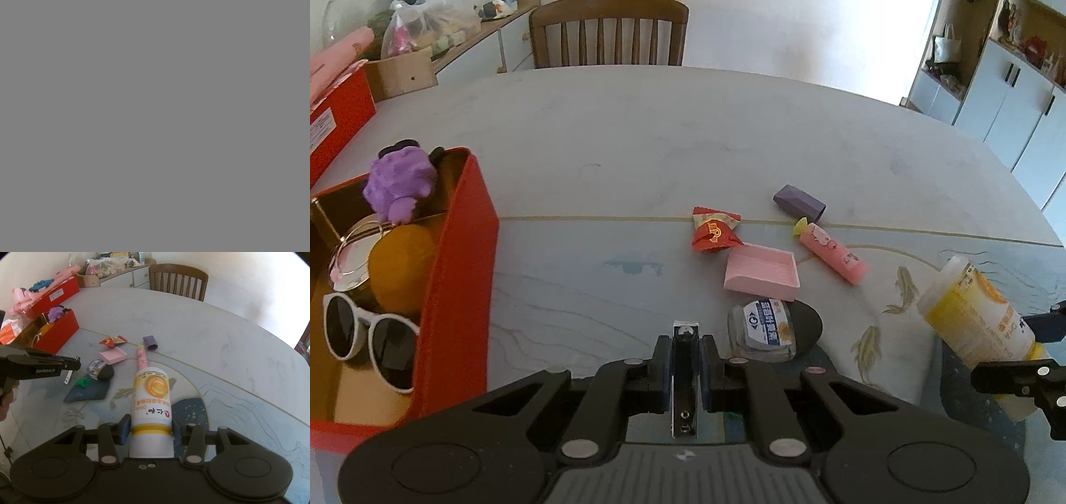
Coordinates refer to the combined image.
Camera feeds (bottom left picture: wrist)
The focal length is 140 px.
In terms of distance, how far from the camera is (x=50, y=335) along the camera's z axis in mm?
263

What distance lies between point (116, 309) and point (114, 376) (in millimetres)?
263

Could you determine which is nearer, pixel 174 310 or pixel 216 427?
pixel 216 427

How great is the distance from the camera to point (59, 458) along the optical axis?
49 mm

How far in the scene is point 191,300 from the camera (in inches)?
16.17

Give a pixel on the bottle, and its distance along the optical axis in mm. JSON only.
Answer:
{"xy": [152, 395], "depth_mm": 135}

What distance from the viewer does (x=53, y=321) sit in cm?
28.7

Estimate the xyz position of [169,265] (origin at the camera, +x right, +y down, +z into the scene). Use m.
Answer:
(0.126, -0.862, 0.770)

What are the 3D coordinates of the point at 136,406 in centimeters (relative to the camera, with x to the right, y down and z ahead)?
(-1.4, 2.1, 13.2)

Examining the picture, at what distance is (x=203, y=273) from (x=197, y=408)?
0.941 metres

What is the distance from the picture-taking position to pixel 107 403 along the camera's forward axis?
219mm

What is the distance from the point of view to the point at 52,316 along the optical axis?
0.282 metres

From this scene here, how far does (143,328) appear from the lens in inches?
12.78

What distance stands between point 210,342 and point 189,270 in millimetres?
837

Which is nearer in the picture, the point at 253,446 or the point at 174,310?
the point at 253,446

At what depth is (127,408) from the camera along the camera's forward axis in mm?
212

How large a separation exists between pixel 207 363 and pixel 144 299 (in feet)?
1.050

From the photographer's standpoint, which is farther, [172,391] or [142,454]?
[172,391]
